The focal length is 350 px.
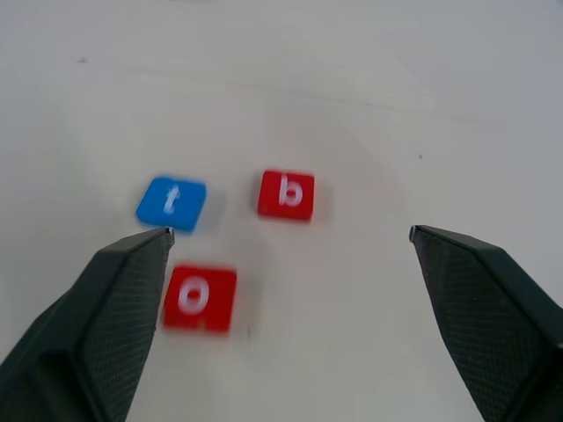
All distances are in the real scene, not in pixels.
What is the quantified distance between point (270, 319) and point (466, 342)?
0.321ft

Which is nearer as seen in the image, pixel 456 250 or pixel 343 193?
pixel 456 250

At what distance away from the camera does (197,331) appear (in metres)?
0.16

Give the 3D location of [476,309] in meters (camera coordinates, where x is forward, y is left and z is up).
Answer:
(0.072, -0.042, -0.021)

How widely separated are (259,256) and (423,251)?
97 mm

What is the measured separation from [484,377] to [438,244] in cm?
3.2

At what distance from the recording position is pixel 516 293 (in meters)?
0.06

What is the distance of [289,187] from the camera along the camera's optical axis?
203 mm

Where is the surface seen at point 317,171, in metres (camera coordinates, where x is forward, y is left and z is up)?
(0.216, -0.025, 0.024)

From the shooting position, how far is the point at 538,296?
0.06 metres

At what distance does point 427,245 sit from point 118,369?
8.1 centimetres

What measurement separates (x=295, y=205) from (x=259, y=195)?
0.88 inches

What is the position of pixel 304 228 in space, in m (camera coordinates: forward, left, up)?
(0.192, -0.015, -0.010)

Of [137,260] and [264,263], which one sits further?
[264,263]

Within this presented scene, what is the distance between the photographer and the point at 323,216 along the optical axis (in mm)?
197

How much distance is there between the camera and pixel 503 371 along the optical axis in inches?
2.54

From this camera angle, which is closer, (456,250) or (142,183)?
(456,250)

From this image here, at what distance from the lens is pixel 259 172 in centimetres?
21.3

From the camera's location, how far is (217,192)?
0.20m

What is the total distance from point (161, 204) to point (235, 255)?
5.1cm

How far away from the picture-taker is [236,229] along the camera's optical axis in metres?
0.19
